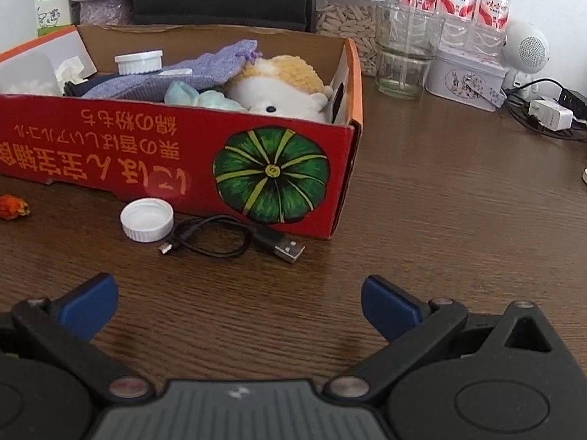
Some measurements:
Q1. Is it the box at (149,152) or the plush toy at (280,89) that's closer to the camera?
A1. box

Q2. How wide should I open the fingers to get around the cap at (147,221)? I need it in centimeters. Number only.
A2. 3.1

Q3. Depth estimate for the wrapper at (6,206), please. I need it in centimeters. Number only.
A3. 20.5

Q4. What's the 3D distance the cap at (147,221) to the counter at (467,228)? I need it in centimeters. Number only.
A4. 20.4

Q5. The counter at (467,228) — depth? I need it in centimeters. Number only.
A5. 21.8

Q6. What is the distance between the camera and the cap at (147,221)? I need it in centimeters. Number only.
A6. 20.3

